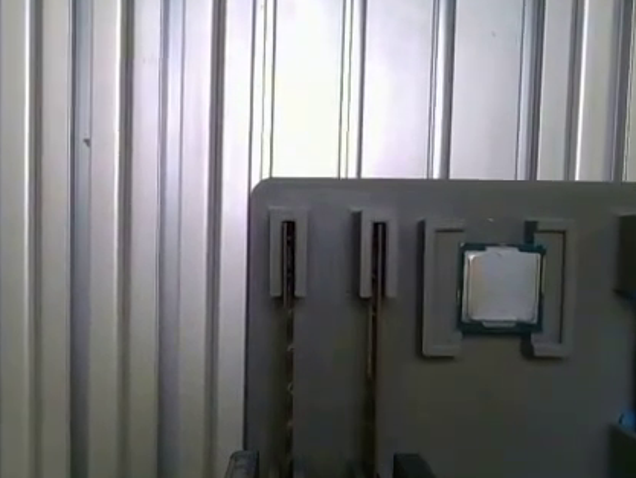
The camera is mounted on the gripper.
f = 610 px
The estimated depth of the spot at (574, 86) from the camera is 28 cm.
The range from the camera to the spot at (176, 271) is 26 cm.
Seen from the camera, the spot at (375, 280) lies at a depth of 24 cm.
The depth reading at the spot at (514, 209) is 26 cm.
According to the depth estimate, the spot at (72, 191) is 26 cm from the camera.
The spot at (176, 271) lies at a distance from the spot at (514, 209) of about 15 cm.
